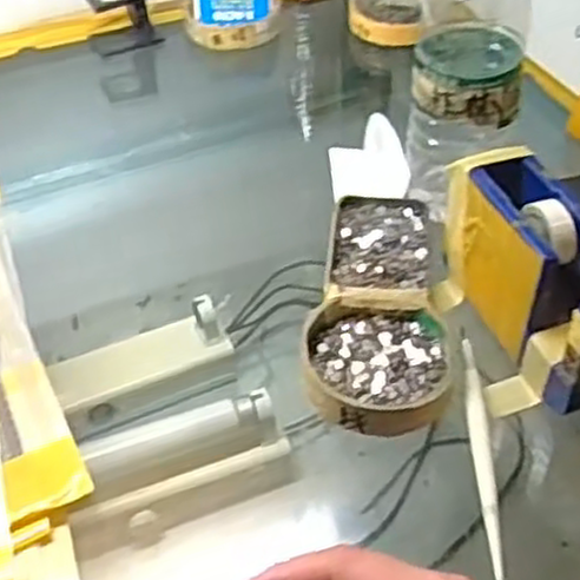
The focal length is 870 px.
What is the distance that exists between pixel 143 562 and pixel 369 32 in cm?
45.4

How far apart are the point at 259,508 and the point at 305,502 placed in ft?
0.104

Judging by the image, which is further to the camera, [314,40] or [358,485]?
[314,40]

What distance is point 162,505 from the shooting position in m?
0.600

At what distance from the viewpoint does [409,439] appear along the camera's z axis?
633 millimetres

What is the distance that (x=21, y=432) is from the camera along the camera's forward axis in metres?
0.443

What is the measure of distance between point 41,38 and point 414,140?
0.370m

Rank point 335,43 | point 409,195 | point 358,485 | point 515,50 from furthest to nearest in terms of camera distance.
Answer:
point 335,43, point 358,485, point 409,195, point 515,50

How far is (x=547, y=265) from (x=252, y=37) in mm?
399

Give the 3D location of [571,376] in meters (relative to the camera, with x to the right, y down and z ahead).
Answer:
(0.137, 0.042, 0.422)

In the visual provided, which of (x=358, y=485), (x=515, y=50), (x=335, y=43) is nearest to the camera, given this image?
(x=515, y=50)

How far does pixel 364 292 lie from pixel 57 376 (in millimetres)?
281

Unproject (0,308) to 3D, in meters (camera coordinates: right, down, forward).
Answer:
(-0.162, 0.009, 0.502)

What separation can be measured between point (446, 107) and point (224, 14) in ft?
1.023

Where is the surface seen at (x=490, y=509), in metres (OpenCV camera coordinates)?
(0.094, 0.101, 0.410)

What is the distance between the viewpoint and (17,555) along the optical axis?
1.306 feet

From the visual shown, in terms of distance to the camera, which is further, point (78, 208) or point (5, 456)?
point (78, 208)

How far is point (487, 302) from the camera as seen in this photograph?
487mm

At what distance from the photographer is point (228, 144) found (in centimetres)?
90.6

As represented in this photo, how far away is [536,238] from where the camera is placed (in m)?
0.431

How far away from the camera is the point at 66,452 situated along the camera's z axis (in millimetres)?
429

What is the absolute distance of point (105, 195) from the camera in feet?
2.840

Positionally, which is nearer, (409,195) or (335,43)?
(409,195)
